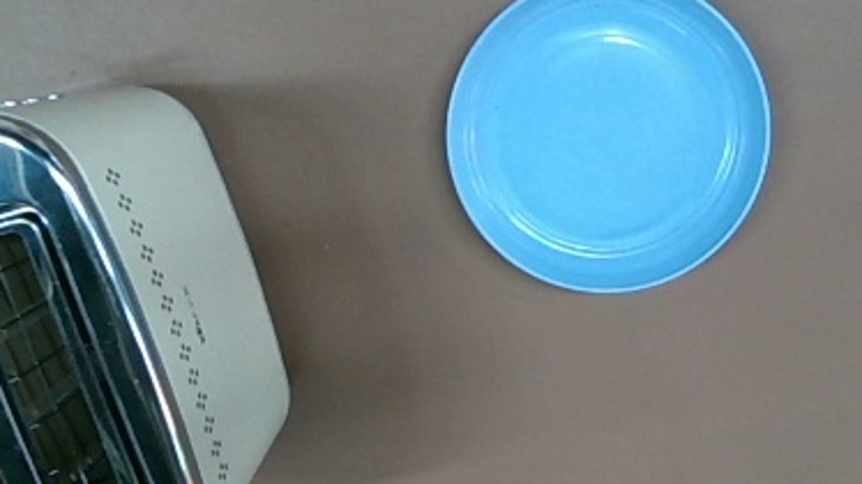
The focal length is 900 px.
The breadth of the blue plate is about 19.8 cm.
The toaster sits 39.1 cm from the camera.
The vector from the blue plate seen at (609, 114) to the toaster seen at (67, 224) has a length of 31.1 cm.
